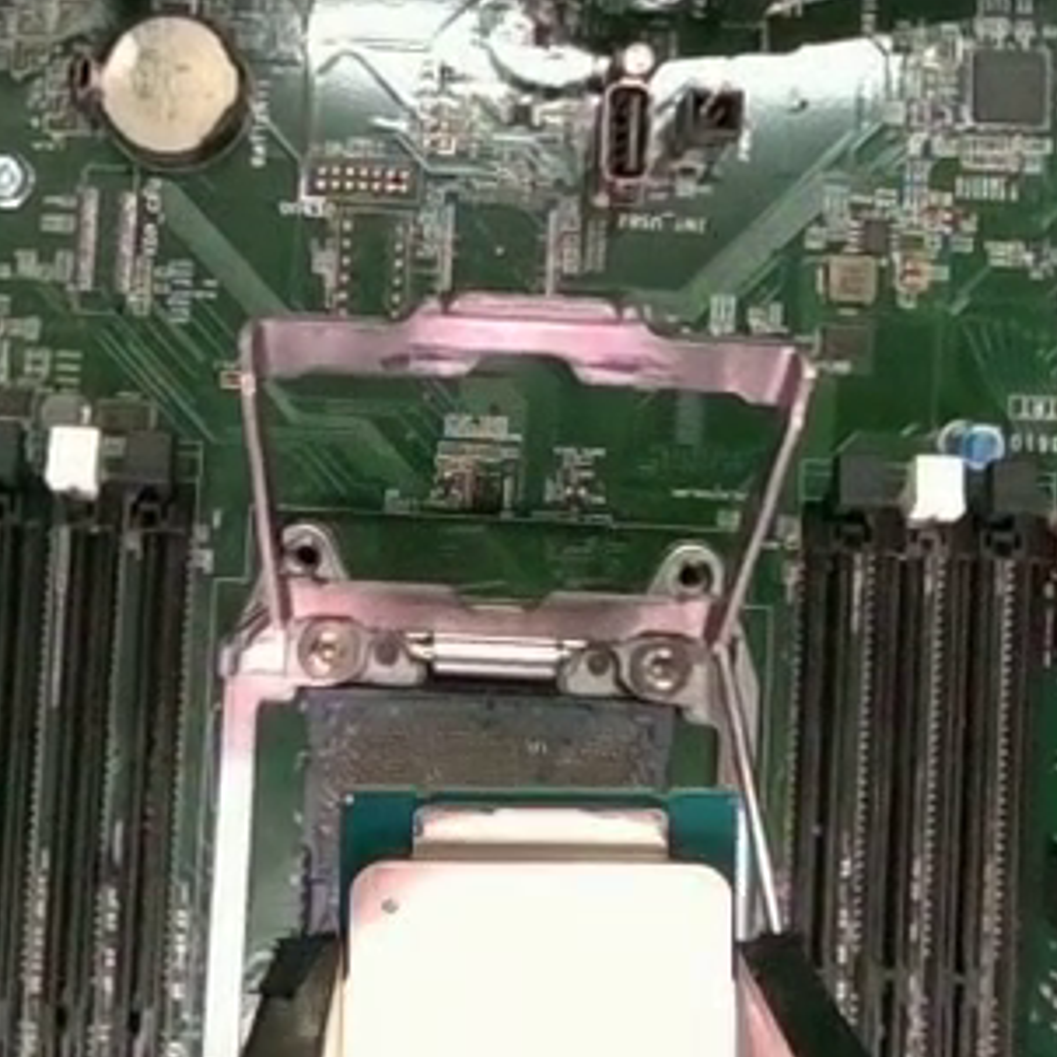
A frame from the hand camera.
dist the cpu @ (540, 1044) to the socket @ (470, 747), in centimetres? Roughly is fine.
5
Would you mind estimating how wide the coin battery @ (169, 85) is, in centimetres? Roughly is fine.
2
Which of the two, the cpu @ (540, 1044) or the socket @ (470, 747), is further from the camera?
socket
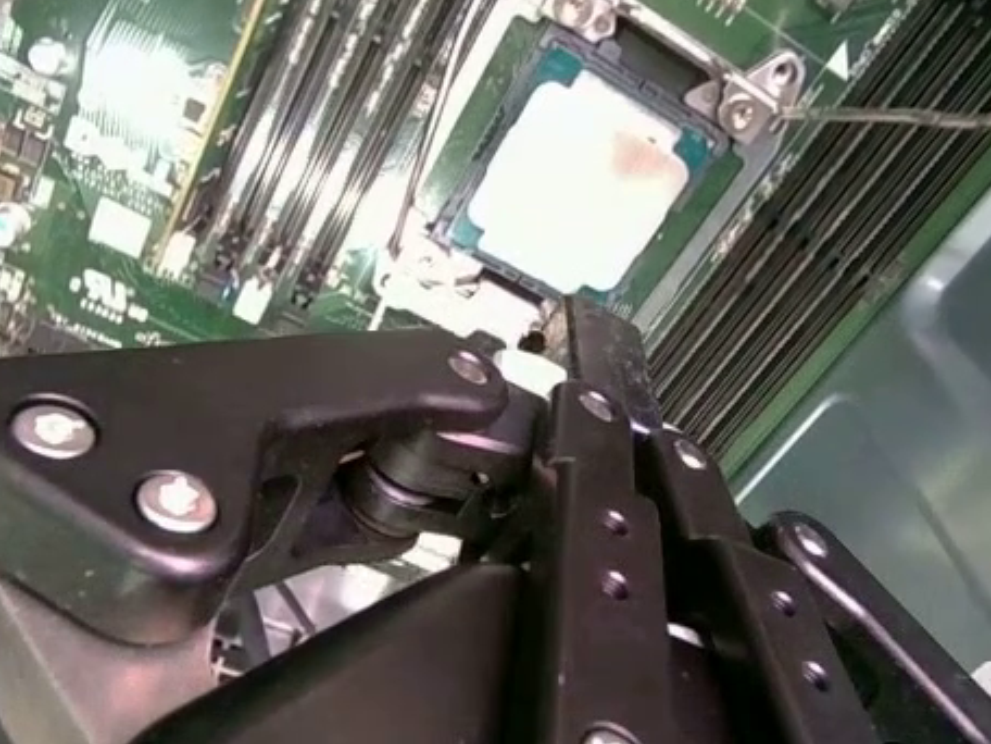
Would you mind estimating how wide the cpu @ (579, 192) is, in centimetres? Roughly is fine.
4
